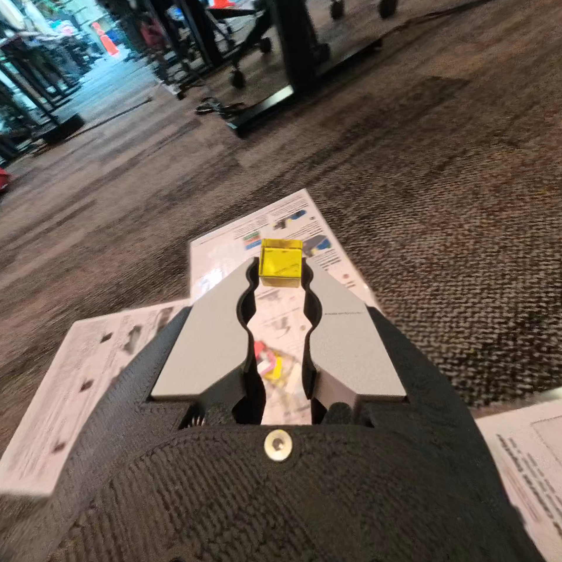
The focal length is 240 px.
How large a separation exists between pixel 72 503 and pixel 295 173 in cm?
59.0

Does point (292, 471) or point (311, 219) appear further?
point (311, 219)

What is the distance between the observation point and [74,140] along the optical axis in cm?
171.6

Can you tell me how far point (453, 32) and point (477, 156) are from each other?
596 millimetres

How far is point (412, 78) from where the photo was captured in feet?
2.000

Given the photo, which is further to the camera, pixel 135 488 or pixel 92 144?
pixel 92 144

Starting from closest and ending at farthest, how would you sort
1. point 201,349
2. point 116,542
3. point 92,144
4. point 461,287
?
point 116,542 → point 201,349 → point 461,287 → point 92,144

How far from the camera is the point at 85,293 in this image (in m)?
0.570

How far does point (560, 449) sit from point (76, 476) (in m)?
0.329

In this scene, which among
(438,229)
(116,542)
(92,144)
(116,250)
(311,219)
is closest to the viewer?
(116,542)

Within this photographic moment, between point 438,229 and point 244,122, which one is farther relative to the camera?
point 244,122

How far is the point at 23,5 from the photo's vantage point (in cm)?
374.9

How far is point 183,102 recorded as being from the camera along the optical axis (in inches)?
49.80

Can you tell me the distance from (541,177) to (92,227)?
1.085 metres

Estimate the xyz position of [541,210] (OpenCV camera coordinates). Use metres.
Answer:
(0.345, -0.094, 0.314)

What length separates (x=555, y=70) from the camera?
0.451 m

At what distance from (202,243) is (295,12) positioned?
0.682 m

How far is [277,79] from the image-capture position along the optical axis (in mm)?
968

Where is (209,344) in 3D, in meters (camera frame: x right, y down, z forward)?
(-0.024, 0.021, 0.079)

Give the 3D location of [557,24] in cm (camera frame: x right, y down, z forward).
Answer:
(62.0, -57.7, 53.0)

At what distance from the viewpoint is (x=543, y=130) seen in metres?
0.384

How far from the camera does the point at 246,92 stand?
1.008 meters

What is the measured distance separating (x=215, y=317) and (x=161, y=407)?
0.114 feet
